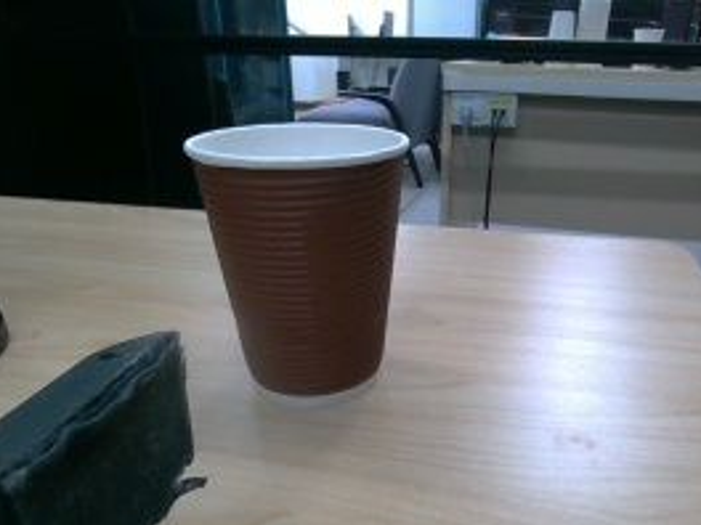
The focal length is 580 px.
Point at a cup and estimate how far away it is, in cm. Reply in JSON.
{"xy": [306, 253], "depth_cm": 21.4}
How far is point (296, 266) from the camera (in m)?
0.217
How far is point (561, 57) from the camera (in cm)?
108.8
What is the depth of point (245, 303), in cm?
23.3
